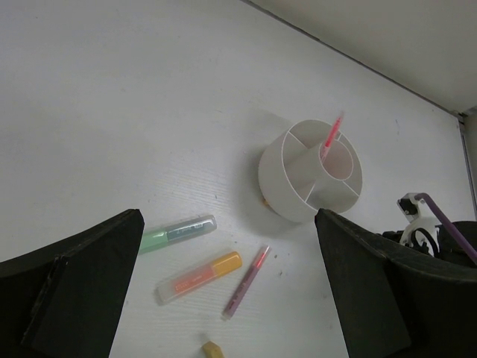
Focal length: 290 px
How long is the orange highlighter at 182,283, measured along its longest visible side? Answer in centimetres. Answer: 11.8
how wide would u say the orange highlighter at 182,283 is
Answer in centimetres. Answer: 2.5
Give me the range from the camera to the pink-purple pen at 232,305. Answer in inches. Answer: 15.6
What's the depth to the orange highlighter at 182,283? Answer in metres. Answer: 0.370
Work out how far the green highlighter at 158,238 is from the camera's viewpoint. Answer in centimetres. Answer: 37.0
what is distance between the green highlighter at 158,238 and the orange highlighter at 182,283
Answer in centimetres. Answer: 6.6
